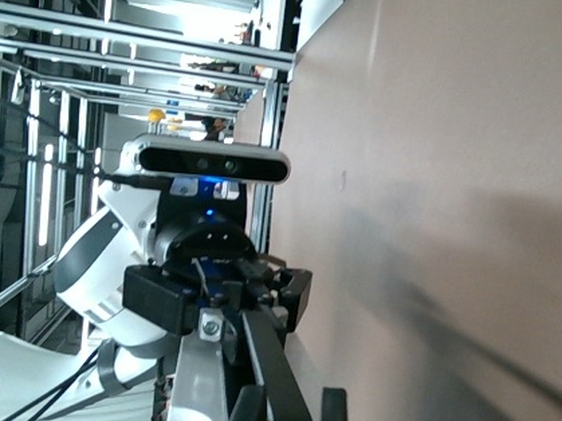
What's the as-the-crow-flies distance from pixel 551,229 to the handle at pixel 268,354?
16.4 cm.
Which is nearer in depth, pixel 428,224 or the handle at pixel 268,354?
The handle at pixel 268,354.
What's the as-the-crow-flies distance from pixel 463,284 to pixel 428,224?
8.2 cm.
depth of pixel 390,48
56.1 cm.
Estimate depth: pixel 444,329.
35.7 cm.
